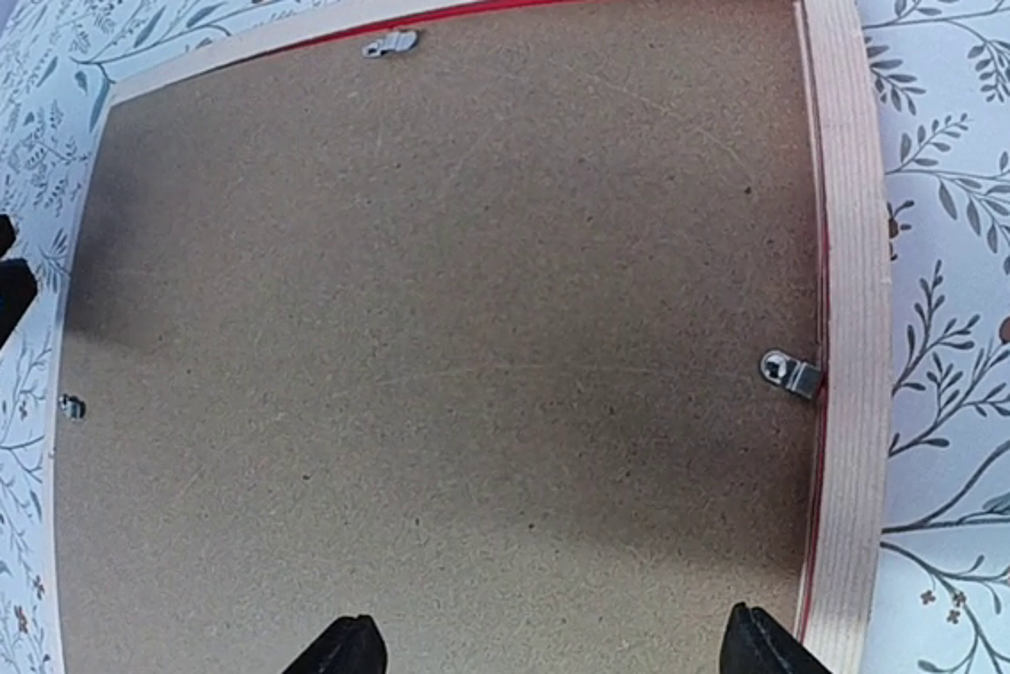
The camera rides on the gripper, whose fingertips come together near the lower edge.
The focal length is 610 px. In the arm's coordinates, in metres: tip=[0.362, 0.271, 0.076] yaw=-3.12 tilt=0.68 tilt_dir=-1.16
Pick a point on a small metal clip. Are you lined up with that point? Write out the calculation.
Small metal clip: pixel (781, 369)
Going straight down, the gripper lands at: (613, 577)
Gap right in the picture ≈ 0.044 m
Gap up in the picture ≈ 0.050 m
Picture right, in the arm's axes = (cos(yaw), sin(yaw)) = (cos(-3.12), sin(-3.12)) = (-1.000, -0.022)
Picture up, in the arm's axes = (-sin(yaw), cos(yaw)) = (0.022, -1.000)
Move = gap right × picture right + gap up × picture up = 0.044 × (-1.000, -0.022) + 0.050 × (0.022, -1.000) = (-0.043, -0.051) m
Target = tip + move = (0.362, 0.271) + (-0.043, -0.051) = (0.319, 0.220) m
Distance to move = √((-0.043)² + (-0.051)²) = 0.067 m
Lined up (within 0.02 m)? 0.067 ≥ 0.02, so no
